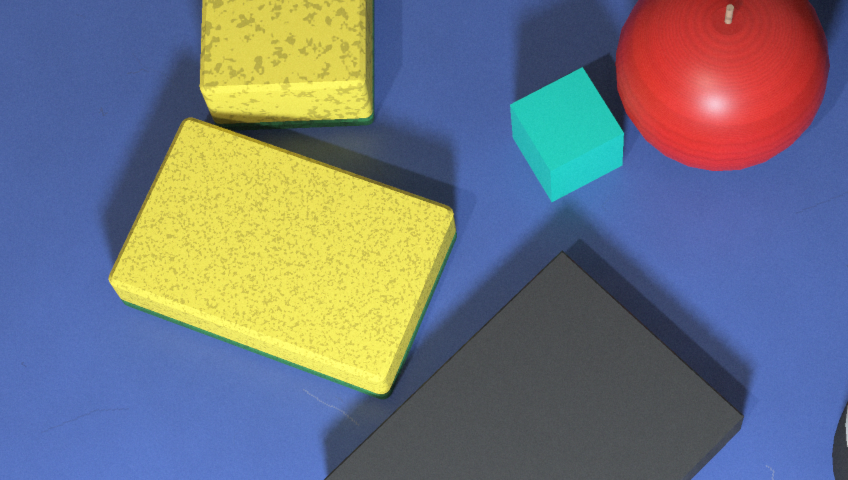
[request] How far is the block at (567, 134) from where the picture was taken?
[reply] The block at (567, 134) sits about 72.5 cm away.
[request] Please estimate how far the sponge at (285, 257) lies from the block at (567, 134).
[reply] About 11.2 cm apart.
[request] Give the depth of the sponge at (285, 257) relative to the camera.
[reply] 72.2 cm from the camera.
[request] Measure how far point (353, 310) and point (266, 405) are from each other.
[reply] Roughly 5.1 cm.
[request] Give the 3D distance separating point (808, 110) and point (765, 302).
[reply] Roughly 7.4 cm in a straight line.
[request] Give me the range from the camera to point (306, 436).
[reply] Roughly 72.4 cm from the viewpoint.
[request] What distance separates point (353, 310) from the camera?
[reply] Estimated at 71.3 cm.
